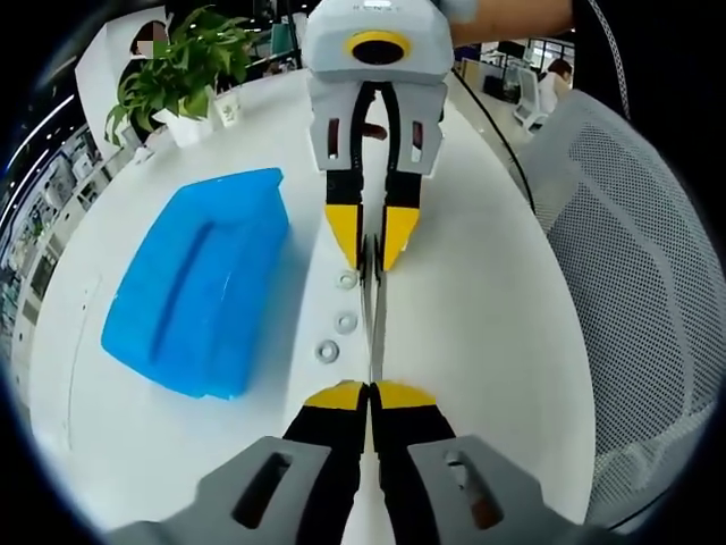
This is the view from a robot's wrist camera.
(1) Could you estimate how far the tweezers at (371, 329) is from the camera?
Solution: Approximately 148 mm
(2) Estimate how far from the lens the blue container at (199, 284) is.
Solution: Approximately 167 mm
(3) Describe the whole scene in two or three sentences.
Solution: Two grippers with yellow and black fingers face each other over a white table, with a slim, pointed metal tool between them. A blue plastic bin and three small metal rings are on the table, with a leafy green potted plant near the far edge. An office-like room with people is visible in the background.
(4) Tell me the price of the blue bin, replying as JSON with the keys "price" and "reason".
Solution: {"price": null, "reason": "The price can't be told from the photo."}
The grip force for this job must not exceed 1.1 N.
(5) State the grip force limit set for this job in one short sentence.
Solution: The grip force limit is 1.1 N.
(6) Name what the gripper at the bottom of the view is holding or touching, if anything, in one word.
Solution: Tweezers
